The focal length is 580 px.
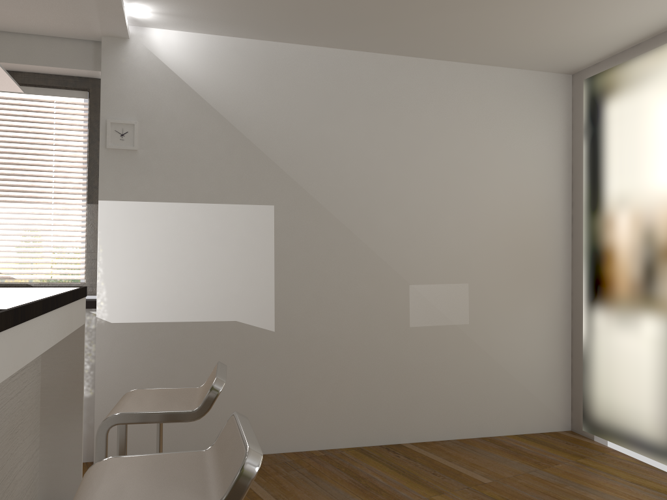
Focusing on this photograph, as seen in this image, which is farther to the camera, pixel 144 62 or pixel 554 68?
pixel 554 68

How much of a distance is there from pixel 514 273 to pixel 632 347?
930 millimetres

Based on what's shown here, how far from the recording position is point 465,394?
4.21 meters

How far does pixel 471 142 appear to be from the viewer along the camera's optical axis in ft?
14.0

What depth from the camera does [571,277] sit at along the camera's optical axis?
4463mm

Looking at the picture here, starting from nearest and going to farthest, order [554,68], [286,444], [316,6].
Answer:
[316,6] → [286,444] → [554,68]

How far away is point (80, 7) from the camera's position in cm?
318

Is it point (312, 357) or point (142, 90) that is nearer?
point (142, 90)

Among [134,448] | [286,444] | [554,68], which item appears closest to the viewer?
[134,448]

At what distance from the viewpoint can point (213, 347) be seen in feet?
12.3

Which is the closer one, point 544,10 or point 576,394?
point 544,10

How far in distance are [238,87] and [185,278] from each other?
1298 millimetres

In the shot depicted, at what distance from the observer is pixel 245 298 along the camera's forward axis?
3800 millimetres

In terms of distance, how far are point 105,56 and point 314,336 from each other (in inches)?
88.0

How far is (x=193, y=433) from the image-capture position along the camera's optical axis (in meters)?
3.70

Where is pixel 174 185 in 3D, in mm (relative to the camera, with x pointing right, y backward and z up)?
(-1014, -3693, 414)

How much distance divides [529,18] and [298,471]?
10.1ft

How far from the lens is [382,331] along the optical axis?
4048mm

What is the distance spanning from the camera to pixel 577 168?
4418 millimetres

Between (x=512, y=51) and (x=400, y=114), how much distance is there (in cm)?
87

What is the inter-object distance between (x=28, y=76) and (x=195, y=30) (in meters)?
1.11

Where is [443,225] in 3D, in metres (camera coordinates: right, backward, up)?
(0.80, -4.19, 0.18)

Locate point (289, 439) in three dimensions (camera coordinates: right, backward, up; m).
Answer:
(-0.29, -3.86, -1.26)
